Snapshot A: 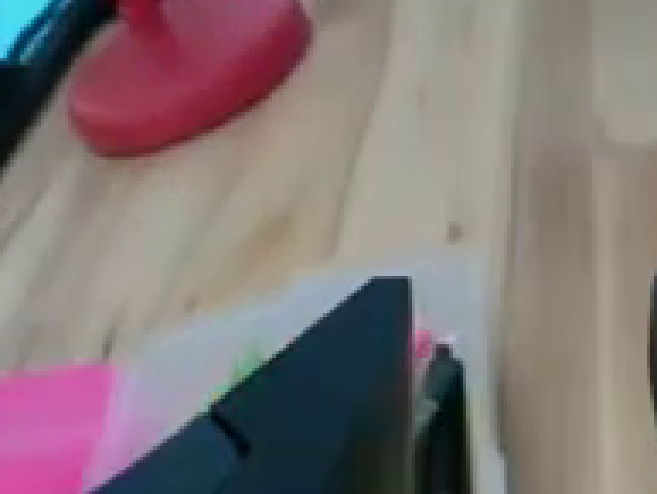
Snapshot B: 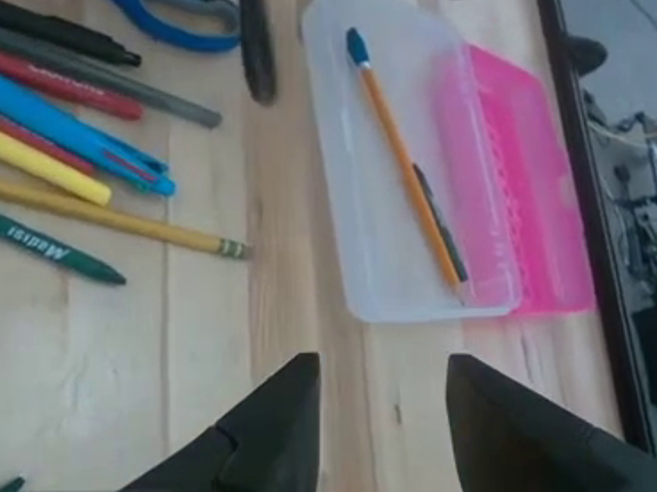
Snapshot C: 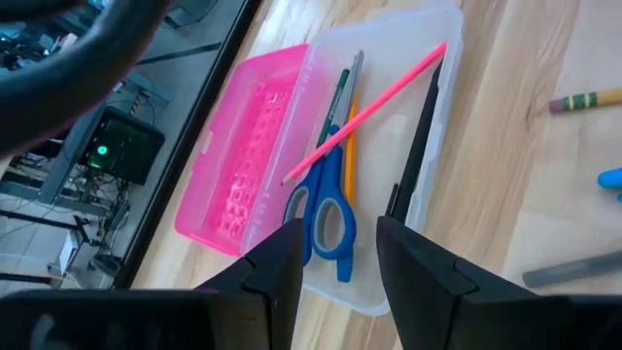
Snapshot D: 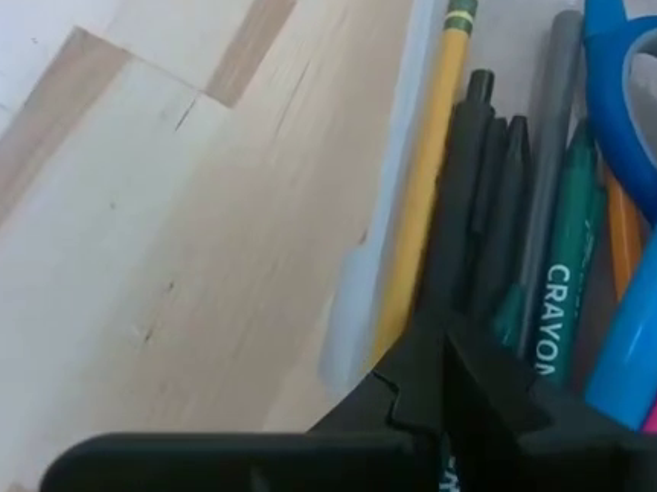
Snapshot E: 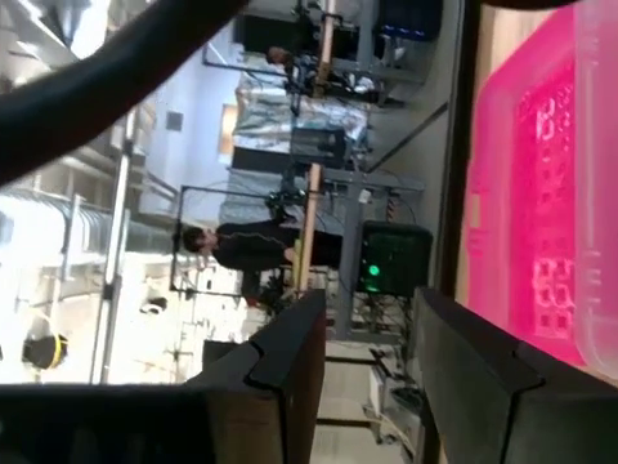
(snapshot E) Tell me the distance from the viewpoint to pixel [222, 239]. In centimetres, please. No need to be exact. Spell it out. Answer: Three hundred thirty-three centimetres
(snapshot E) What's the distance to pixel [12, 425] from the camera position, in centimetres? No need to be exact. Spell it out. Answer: Four centimetres
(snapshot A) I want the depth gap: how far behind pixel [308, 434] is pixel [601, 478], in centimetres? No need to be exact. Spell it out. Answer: Twenty-five centimetres
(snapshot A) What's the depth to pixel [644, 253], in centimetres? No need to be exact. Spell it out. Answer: Thirty-nine centimetres
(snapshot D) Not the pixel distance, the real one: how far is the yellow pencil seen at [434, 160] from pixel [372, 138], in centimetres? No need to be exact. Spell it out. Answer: Two centimetres
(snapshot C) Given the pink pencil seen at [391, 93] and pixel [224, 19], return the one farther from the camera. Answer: Pixel [224, 19]
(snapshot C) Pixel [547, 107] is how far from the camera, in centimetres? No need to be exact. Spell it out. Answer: Nineteen centimetres
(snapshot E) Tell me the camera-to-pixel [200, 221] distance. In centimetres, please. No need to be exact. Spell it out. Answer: Three hundred ninety-seven centimetres
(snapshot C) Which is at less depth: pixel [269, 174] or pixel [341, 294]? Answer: Pixel [341, 294]
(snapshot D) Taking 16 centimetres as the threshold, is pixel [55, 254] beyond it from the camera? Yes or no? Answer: No
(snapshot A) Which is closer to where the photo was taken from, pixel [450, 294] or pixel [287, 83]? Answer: Pixel [450, 294]
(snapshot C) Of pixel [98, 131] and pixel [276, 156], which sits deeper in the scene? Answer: Pixel [98, 131]
